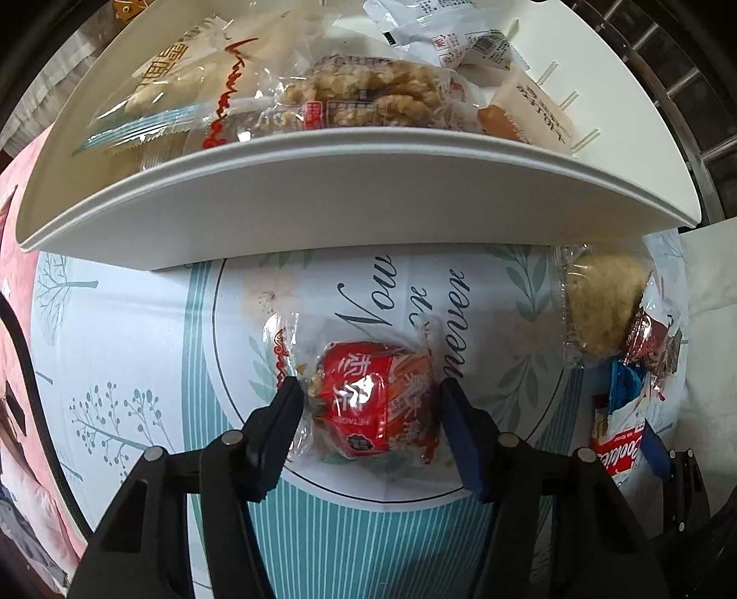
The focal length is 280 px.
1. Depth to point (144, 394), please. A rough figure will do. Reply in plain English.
Maybe 4 inches.
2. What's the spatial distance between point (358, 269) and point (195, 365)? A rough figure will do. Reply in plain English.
Somewhere around 3 inches.
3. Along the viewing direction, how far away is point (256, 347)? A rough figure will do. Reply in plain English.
I'd say 5 inches.
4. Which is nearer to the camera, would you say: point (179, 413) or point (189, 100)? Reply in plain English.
Point (189, 100) is nearer the lens.
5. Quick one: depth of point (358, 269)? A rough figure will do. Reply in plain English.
Close to 5 inches.
